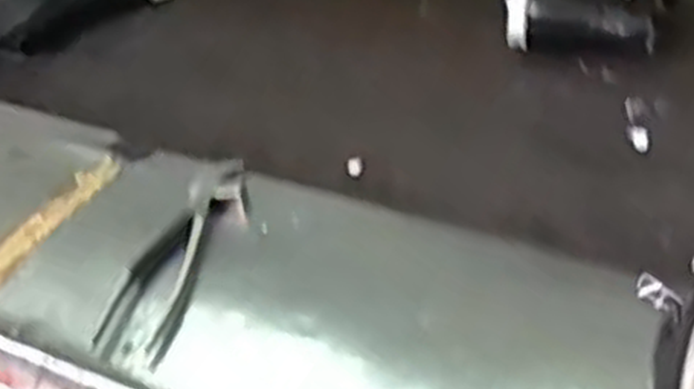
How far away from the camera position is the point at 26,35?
102.5 cm

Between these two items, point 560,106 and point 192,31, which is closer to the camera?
point 560,106

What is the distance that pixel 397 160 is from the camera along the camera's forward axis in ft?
2.699

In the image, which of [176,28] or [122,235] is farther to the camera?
[176,28]

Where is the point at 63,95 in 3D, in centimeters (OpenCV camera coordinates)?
(-27.6, -9.7, 97.6)

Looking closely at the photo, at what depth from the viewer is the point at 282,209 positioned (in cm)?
72.3

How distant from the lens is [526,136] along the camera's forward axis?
2.712ft

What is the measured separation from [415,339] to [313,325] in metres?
0.066

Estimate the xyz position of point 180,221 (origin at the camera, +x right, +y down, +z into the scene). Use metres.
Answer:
(-0.119, 0.019, 0.716)

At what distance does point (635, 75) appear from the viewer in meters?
0.869

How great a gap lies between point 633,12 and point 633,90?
0.269ft

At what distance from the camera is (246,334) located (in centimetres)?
63.1

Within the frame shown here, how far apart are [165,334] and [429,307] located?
172 millimetres

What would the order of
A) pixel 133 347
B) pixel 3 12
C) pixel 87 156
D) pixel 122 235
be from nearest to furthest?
pixel 133 347, pixel 122 235, pixel 87 156, pixel 3 12

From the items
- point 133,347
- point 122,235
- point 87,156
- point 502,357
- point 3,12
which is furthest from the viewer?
point 3,12

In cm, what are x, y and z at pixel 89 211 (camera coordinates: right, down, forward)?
(-19.6, 1.3, 76.6)

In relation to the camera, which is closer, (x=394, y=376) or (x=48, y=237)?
(x=394, y=376)

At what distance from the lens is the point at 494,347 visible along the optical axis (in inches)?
23.35

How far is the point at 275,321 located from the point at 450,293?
0.113 metres

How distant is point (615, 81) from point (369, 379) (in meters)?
0.416

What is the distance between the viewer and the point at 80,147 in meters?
0.810

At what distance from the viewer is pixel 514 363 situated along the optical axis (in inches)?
22.80

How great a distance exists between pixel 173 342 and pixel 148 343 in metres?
0.016
